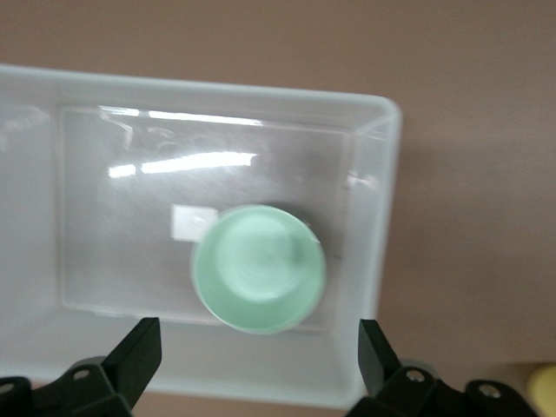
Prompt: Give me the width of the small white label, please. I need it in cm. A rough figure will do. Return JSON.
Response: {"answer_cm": 4}

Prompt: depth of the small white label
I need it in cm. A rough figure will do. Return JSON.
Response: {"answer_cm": 35}

